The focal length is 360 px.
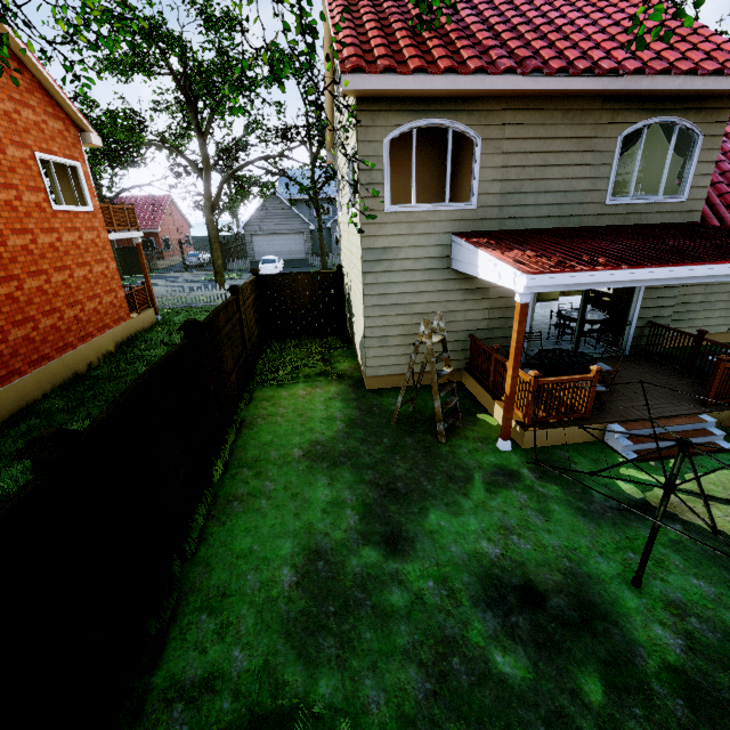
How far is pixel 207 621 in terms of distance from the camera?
394 centimetres

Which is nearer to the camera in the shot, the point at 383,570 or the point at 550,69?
the point at 383,570

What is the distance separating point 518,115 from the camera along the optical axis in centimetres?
730

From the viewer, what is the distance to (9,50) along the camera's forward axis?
8984 mm

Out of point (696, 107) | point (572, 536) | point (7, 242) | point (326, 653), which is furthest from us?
point (7, 242)

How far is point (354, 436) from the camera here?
23.6ft

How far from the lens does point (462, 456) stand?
6.46 metres

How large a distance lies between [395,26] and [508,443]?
27.7 ft

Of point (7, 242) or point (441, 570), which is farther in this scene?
point (7, 242)

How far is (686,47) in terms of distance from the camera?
24.4ft

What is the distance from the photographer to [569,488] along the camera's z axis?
18.4 feet

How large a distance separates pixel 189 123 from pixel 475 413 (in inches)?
902

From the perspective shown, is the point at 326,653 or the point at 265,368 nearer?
the point at 326,653

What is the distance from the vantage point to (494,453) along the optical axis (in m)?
6.52

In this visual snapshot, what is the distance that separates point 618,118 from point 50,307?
14.2m

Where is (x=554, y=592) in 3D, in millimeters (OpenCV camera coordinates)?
(2134, 2557, 4102)

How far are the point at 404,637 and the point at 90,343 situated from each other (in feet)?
39.5

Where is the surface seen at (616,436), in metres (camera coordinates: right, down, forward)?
(4.49, 1.27, 6.52)

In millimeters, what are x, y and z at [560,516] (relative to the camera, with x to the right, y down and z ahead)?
(2747, 2122, 5125)

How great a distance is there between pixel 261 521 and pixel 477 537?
9.81 ft

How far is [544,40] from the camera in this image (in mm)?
7504

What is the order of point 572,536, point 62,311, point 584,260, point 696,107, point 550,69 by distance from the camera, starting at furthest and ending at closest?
point 62,311 → point 696,107 → point 550,69 → point 584,260 → point 572,536

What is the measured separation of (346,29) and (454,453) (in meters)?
8.37
